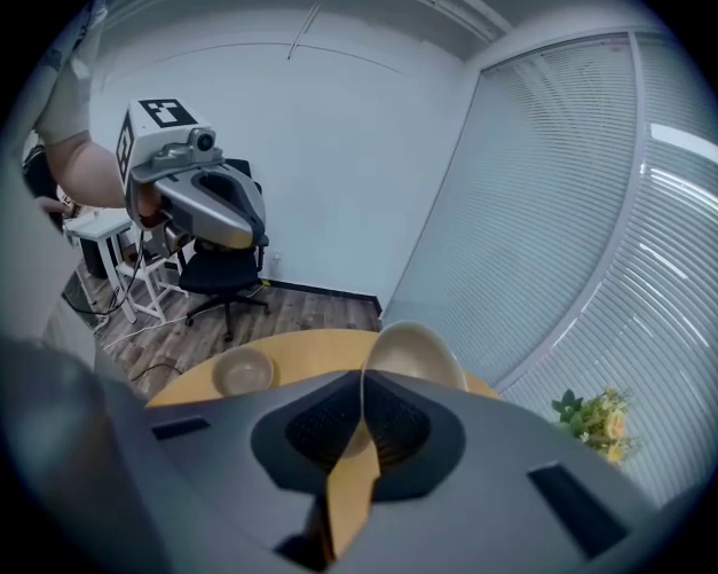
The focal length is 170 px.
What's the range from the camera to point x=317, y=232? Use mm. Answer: around 1382 mm
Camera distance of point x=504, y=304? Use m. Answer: around 0.600 m
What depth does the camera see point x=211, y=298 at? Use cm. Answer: around 120.2 cm
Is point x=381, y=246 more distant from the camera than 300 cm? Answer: no
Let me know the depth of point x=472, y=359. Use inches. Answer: around 28.0 in
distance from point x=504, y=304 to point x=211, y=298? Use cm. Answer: around 195.7 cm
